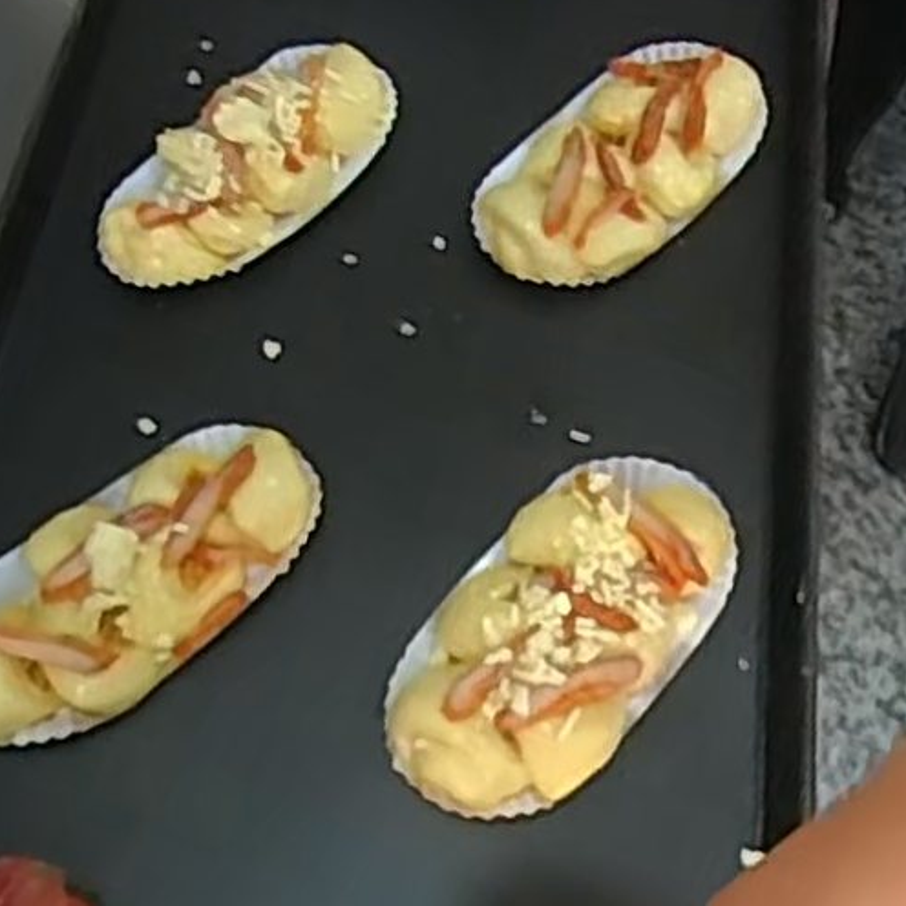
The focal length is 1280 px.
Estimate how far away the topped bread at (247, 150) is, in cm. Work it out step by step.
Endpoints: (111, 275), (381, 67)
Physical size ≈ 17.2 cm
Apparent size = √((381 - 111)² + (275 - 67)²) = 341 px
Depth = focal length × physical size / apparent size = 1280 × 17.2 / 341 = 64.6 cm
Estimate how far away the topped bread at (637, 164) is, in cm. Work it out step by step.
Endpoints: (505, 272), (743, 59)
Physical size ≈ 16.1 cm
Apparent size = √((743 - 505)² + (272 - 59)²) = 319 px
Depth = focal length × physical size / apparent size = 1280 × 16.1 / 319 = 64.6 cm
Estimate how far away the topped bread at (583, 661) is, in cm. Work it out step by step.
Endpoints: (690, 473), (434, 804)
Physical size ≈ 17.2 cm
Apparent size = √((690 - 434)² + (804 - 473)²) = 418 px
Depth = focal length × physical size / apparent size = 1280 × 17.2 / 418 = 52.7 cm
